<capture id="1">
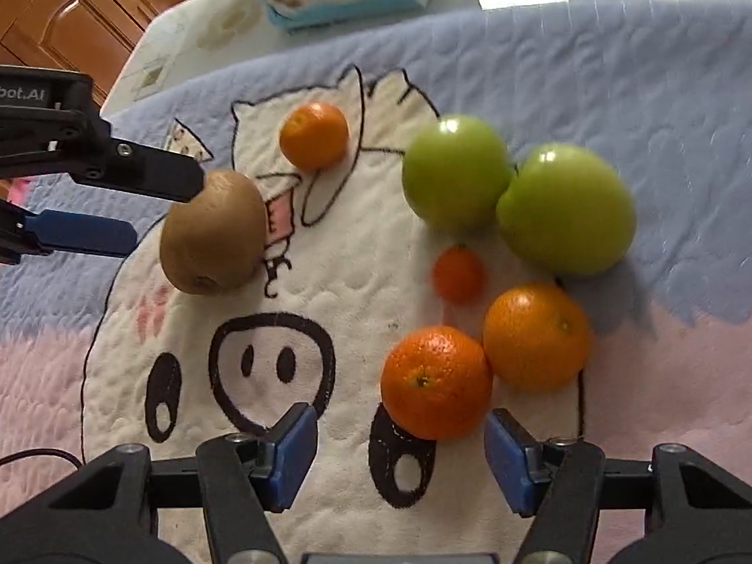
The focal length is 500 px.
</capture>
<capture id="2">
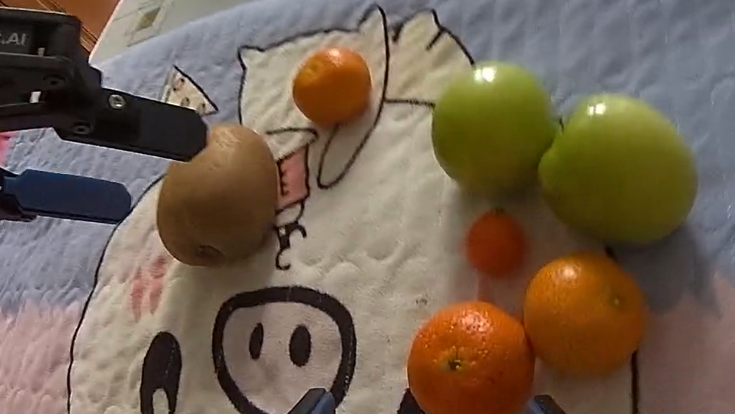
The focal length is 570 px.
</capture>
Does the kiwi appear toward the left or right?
left
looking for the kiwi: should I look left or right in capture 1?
left
